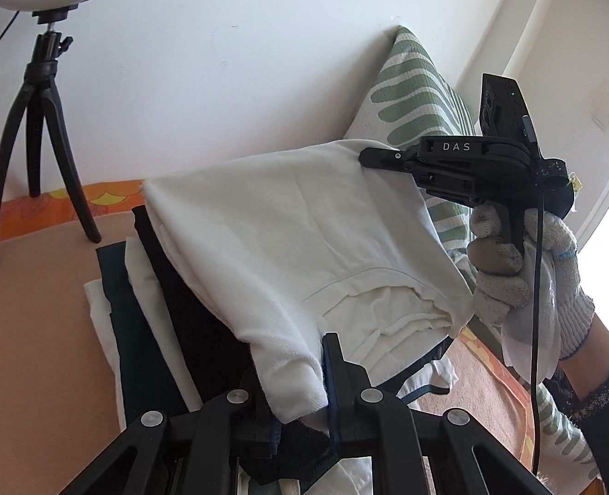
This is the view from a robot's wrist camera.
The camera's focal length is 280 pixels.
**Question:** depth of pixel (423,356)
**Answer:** 19.3 centimeters

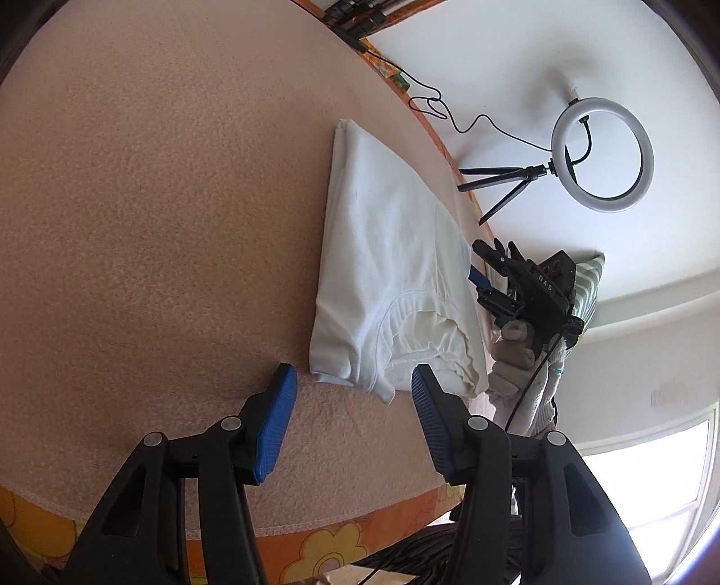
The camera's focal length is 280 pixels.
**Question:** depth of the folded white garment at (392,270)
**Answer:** 16.0 centimeters

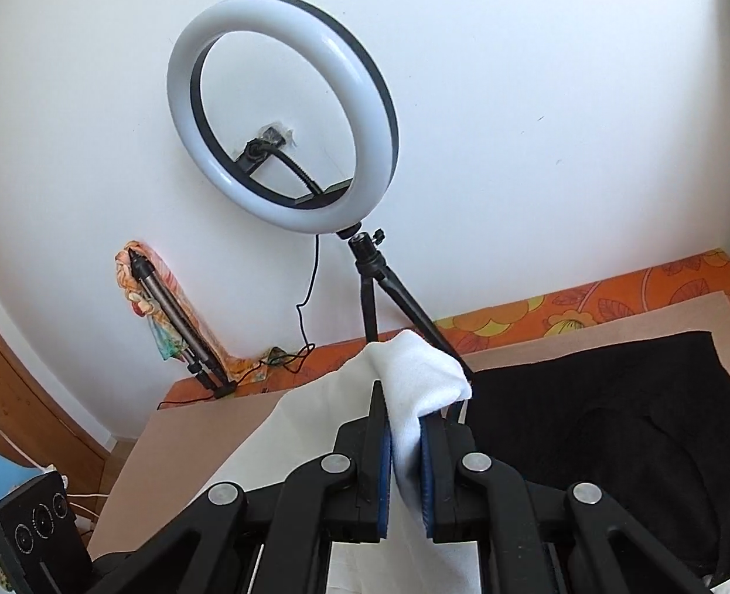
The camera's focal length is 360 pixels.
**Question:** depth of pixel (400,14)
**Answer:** 29.5 centimeters

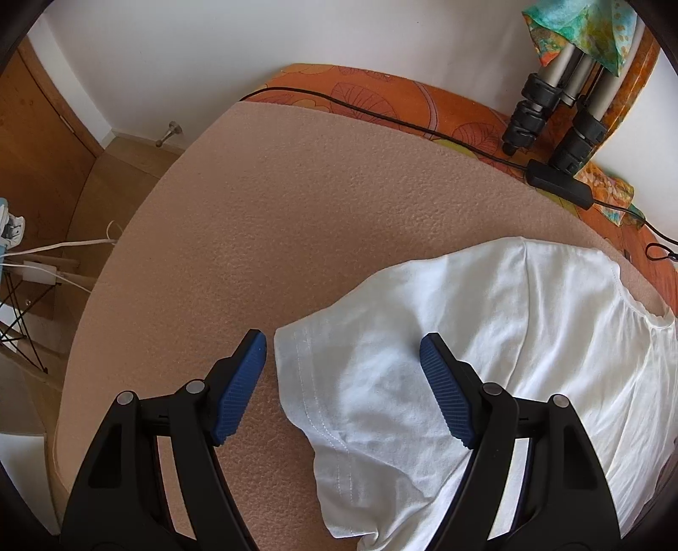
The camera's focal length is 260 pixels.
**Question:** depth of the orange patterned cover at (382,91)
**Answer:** 22.4 centimeters

